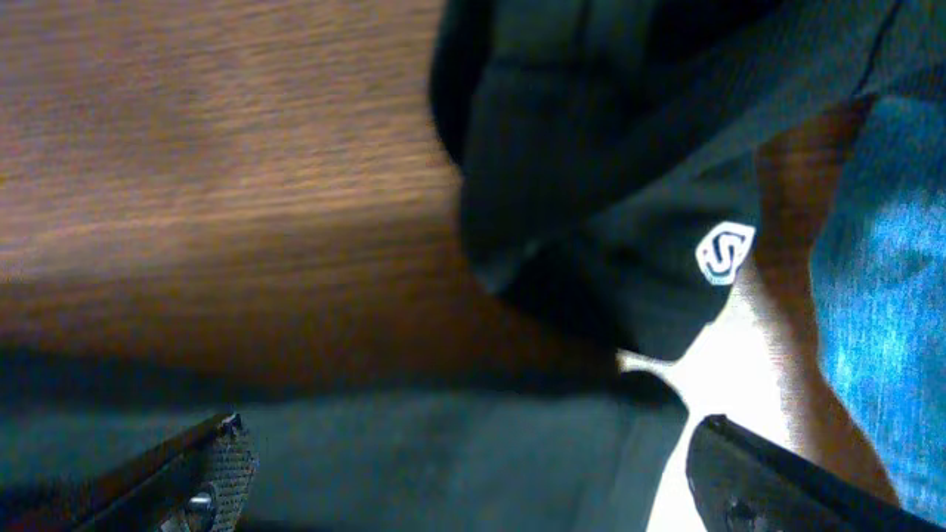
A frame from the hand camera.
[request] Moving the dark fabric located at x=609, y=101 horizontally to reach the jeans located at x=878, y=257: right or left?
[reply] Right.
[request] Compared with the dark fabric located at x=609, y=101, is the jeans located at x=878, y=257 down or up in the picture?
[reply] Down.
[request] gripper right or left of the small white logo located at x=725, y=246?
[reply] Left.
